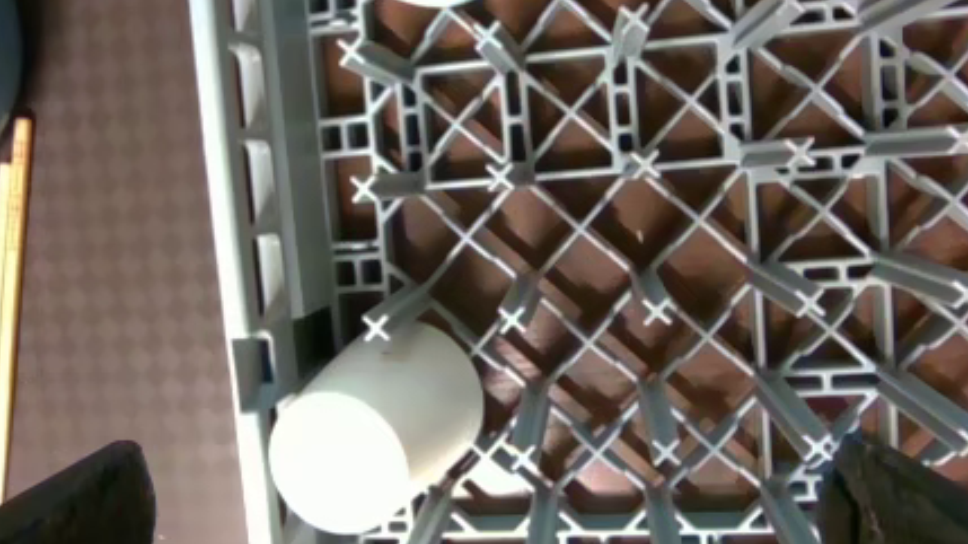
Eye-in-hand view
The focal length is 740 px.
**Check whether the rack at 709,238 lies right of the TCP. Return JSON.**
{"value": true}

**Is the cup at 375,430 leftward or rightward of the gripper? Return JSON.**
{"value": "left"}

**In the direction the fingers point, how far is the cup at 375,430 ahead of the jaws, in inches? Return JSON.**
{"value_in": 5.9}

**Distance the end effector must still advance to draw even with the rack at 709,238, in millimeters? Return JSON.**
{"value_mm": 241}

